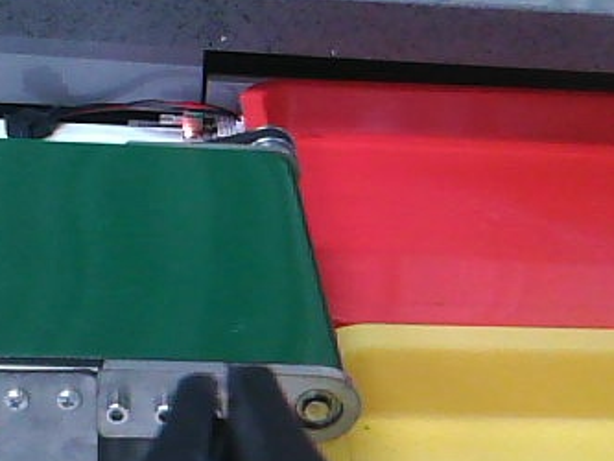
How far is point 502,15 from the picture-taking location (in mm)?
556

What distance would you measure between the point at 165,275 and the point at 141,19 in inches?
10.40

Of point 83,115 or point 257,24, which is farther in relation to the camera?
point 83,115

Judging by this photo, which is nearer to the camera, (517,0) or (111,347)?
(111,347)

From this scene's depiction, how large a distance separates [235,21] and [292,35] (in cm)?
3.6

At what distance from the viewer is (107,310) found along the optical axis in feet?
0.987

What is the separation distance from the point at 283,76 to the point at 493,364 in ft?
0.918

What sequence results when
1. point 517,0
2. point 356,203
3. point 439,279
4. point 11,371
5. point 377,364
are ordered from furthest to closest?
point 517,0
point 356,203
point 439,279
point 377,364
point 11,371

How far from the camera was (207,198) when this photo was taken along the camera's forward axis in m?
0.374

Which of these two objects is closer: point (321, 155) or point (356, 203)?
point (356, 203)

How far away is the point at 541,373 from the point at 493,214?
0.569 ft

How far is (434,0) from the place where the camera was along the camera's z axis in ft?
1.818

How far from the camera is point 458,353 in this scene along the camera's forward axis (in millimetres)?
368

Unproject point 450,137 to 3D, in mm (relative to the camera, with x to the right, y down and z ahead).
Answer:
(94, -62, 603)

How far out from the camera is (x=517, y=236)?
51.5cm

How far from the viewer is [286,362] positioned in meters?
0.289

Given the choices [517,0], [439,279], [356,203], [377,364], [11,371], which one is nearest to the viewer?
[11,371]

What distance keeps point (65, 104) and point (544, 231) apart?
12.28 inches

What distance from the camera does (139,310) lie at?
303 mm

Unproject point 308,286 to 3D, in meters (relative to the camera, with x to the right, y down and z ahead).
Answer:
(0.001, 0.020, 0.328)

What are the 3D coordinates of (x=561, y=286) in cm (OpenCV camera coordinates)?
(12.9, 2.8, 47.7)

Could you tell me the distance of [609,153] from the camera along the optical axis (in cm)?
61.9

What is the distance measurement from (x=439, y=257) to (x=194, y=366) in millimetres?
232
